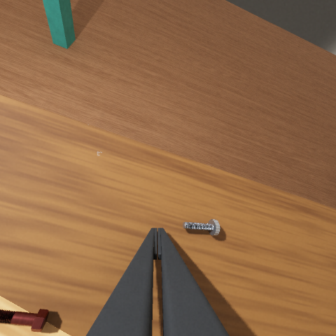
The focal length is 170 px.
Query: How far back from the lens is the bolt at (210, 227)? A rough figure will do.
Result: It's roughly 0.13 meters from the lens.
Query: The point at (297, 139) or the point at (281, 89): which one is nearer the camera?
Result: Closer: the point at (297, 139)
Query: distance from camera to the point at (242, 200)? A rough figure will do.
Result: About 0.16 meters.
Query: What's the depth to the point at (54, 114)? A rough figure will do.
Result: Looks like 0.14 meters.
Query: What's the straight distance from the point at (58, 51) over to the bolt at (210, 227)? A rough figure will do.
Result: Estimated: 1.92 meters.
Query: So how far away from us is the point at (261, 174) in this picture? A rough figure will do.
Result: It's roughly 1.57 meters from the lens.
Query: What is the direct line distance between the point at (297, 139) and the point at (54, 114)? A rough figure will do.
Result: Approximately 2.38 meters.
